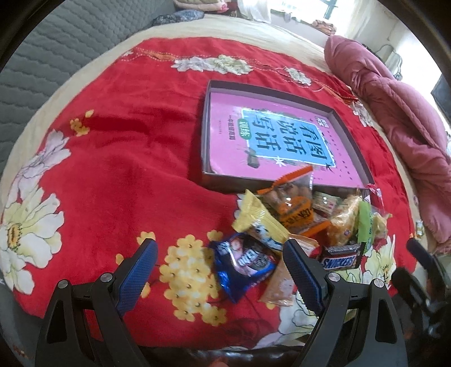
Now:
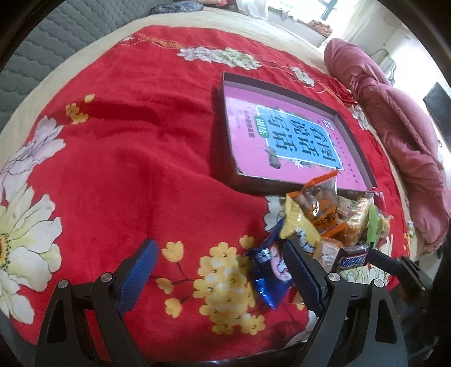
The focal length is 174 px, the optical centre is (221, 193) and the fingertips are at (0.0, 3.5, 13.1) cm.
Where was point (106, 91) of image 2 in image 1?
[103, 106]
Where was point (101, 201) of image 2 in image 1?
[96, 199]
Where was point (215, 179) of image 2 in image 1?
[188, 179]
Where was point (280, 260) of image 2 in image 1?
[242, 255]
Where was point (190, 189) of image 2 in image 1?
[163, 187]
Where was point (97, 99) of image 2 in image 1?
[96, 114]
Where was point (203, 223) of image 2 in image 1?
[173, 216]
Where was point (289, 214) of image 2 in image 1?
[249, 209]
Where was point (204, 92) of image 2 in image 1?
[191, 101]
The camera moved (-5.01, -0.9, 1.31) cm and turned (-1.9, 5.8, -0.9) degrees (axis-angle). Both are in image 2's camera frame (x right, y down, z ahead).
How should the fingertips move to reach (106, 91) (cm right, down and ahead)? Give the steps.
In image 1: (103, 106)
Lens distortion: too large to triangulate
Depth by eye ~ 17.7 cm
Right of the camera ~ -16.7 cm
Down from the camera ~ -14.7 cm
Offset = (right, down, depth) - fingertips = (-16.7, -14.7, 17.7) - (0.0, 3.5, 13.1) = (-16.7, -18.2, 4.6) cm
Between the fingers? no
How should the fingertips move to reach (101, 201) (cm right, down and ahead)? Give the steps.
In image 1: (96, 199)
Lens distortion: too large to triangulate
Depth by eye ~ 13.7 cm
Right of the camera ~ -11.5 cm
Down from the camera ~ 0.8 cm
Offset = (right, down, depth) - fingertips = (-11.5, 0.8, 13.7) - (0.0, 3.5, 13.1) = (-11.5, -2.7, 0.6) cm
Between the fingers? no
